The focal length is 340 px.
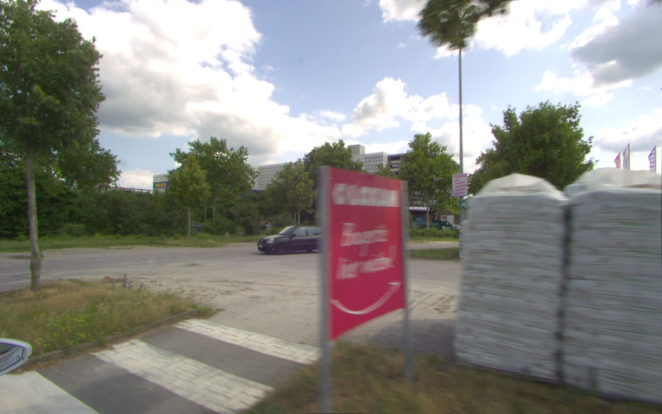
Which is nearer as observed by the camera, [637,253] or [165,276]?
[637,253]

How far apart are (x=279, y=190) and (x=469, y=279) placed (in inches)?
2019

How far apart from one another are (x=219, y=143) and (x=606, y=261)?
3882 cm

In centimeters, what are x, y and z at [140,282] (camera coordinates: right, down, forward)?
(-438, 153, 777)

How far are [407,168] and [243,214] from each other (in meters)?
25.0

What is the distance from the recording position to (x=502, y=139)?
628 inches

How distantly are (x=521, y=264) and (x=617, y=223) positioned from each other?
0.72m

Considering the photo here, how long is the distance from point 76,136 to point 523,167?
16146 millimetres

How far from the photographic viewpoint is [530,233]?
9.52 feet

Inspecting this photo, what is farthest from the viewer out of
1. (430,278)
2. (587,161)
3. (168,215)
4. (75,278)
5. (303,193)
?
(168,215)

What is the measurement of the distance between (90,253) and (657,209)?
18.7 metres

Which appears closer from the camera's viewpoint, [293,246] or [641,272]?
[641,272]

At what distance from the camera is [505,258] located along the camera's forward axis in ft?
9.68

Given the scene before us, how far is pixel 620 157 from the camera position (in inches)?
1970

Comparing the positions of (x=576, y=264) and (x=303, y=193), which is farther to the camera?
(x=303, y=193)

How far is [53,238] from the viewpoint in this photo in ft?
71.5

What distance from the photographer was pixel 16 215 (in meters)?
24.1

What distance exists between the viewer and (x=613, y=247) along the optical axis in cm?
253

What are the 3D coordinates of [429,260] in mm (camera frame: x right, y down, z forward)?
(4051, 1870, 14012)

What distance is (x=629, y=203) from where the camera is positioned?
8.30 ft

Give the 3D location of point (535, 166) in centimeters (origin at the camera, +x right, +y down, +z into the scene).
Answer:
(1084, -237, 1797)

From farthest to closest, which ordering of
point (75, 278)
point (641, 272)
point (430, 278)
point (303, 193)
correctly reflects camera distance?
1. point (303, 193)
2. point (430, 278)
3. point (75, 278)
4. point (641, 272)

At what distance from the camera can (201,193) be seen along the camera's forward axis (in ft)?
74.6
